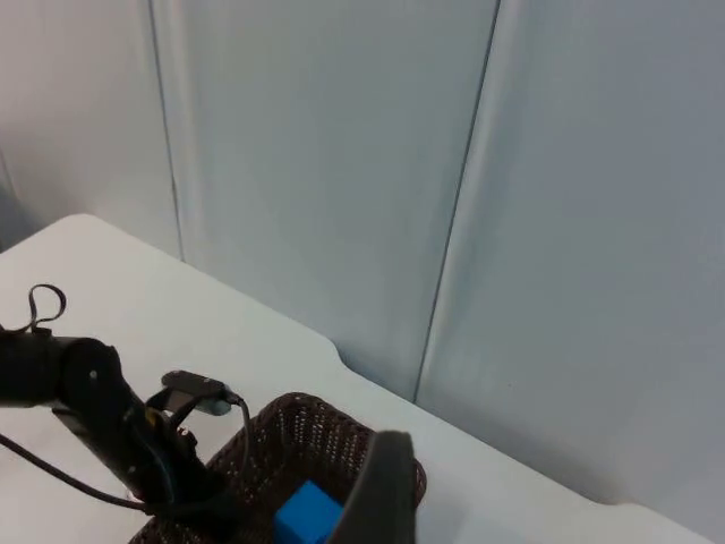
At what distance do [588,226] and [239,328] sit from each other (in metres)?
0.525

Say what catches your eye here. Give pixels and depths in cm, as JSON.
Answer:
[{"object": "basket", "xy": [307, 414], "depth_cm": 77.9}, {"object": "blue block", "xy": [304, 516], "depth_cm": 68.0}]

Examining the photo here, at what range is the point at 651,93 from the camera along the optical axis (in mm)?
523

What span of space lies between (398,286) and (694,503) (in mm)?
394

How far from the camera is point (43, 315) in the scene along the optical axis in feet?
3.148

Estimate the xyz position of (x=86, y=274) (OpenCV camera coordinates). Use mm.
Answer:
(-406, -24, 1029)

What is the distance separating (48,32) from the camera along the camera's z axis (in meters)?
0.913

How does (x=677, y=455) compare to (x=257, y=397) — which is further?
(x=257, y=397)

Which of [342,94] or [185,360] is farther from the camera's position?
[185,360]

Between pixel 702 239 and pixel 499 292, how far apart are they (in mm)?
211

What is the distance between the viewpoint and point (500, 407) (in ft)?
2.729

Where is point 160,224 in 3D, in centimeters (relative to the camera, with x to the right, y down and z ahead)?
(-30.1, -9.9, 103.7)

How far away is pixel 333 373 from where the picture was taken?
917mm

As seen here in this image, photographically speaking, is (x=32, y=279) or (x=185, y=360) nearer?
(x=185, y=360)

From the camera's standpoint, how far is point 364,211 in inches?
30.21

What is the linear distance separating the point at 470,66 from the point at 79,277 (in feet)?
2.255

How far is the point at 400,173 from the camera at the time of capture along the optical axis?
706mm

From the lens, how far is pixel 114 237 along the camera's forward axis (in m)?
1.101
